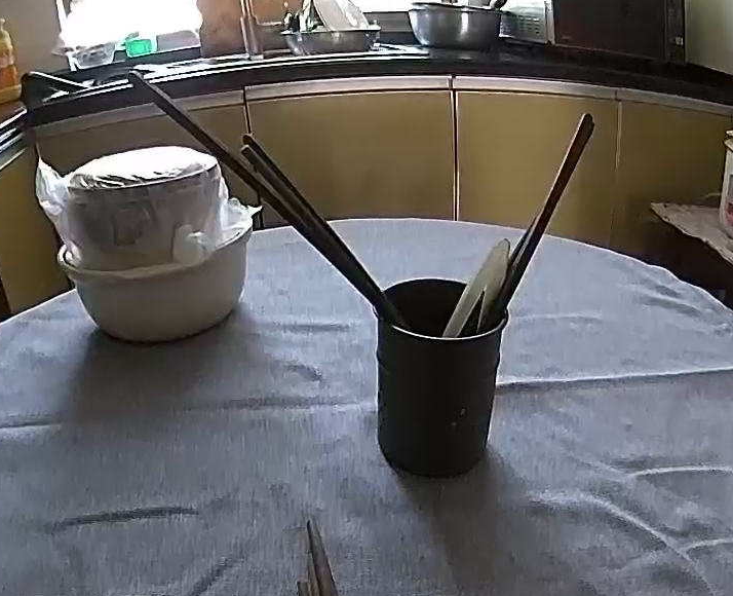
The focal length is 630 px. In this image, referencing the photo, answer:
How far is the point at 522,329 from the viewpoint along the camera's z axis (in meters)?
0.571

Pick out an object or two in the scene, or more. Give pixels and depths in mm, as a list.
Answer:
- round table (626, 485): 387 mm
- black cup (437, 390): 365 mm

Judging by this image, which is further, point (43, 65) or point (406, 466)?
point (43, 65)

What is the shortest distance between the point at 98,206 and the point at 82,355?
146 millimetres

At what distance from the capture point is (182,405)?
46.1 cm

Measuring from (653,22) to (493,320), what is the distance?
152.4cm

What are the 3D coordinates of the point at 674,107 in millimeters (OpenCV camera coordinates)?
(780, -506, 1396)

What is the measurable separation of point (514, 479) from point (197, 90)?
1022 mm

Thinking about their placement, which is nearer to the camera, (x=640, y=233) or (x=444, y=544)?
(x=444, y=544)

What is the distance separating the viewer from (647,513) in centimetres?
36.3

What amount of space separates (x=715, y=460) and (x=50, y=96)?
53.11 inches

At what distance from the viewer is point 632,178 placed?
144.6 centimetres

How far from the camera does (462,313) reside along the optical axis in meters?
0.398

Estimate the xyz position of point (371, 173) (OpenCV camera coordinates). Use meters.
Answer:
(0.017, -0.263, 1.317)

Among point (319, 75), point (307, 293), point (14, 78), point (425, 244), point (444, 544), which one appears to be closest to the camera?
point (444, 544)

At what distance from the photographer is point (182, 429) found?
43.4 centimetres

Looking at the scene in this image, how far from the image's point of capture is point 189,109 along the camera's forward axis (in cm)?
117.5

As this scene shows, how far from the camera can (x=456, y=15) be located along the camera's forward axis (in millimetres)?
1567
